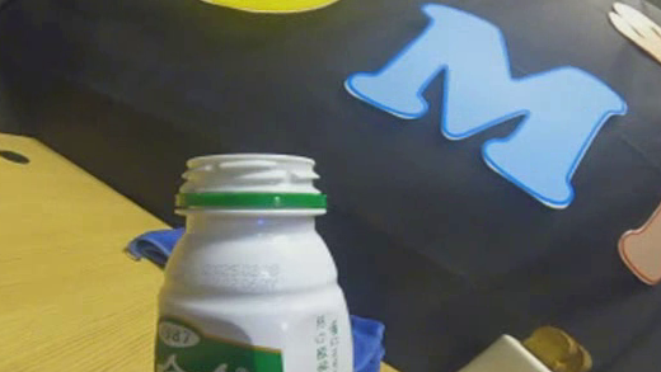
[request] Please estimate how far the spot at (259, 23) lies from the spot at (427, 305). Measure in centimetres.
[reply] about 56.3 cm
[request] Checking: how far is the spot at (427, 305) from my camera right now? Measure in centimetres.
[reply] about 56.4 cm
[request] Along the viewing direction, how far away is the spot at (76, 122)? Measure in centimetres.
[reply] about 67.6 cm
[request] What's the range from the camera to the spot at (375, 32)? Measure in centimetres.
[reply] about 62.4 cm
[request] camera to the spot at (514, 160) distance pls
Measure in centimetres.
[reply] about 56.5 cm
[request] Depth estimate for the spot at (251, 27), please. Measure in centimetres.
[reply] about 66.1 cm
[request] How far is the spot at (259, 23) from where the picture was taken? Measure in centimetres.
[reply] about 65.9 cm
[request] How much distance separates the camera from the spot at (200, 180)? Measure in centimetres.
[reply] about 10.7 cm
